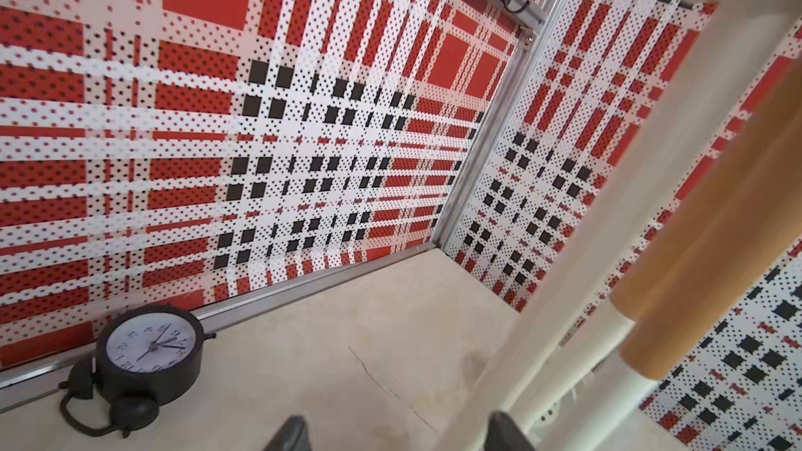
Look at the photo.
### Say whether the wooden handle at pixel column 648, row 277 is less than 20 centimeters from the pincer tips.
yes

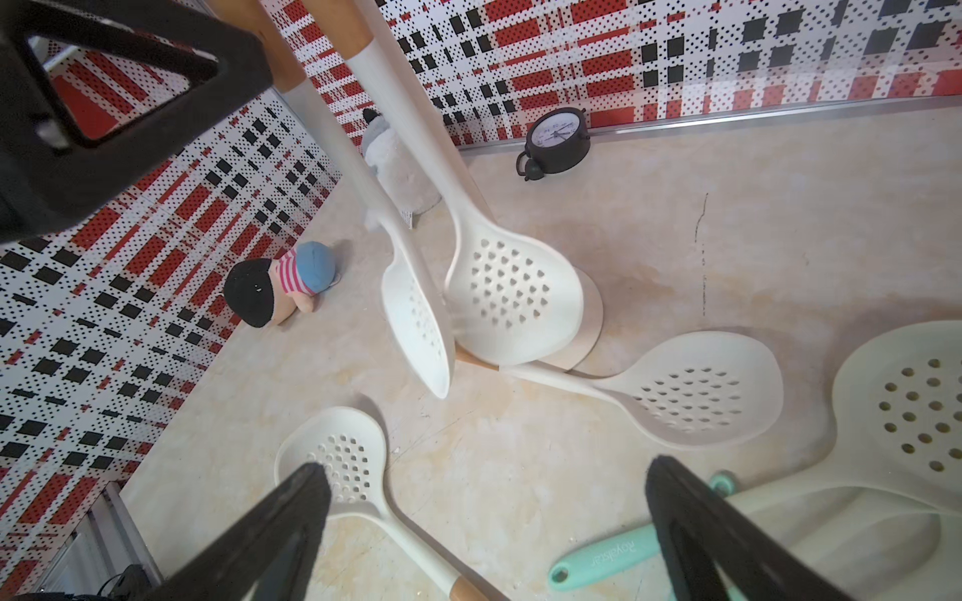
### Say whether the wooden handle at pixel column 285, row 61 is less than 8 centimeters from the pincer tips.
no

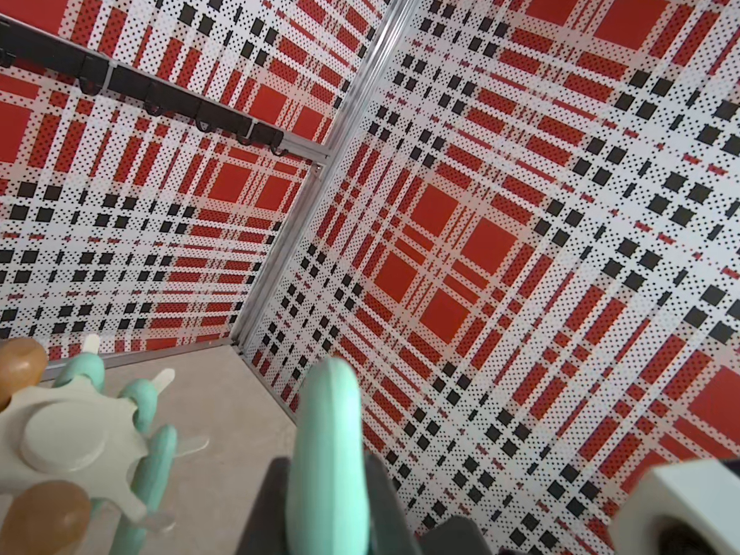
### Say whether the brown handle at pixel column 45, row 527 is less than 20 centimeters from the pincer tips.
yes

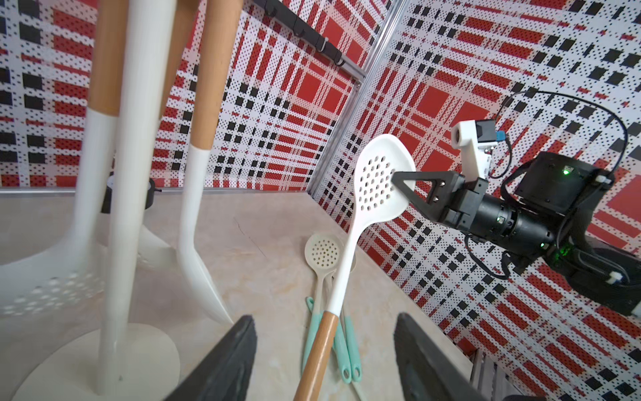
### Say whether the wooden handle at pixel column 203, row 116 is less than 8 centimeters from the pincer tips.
no

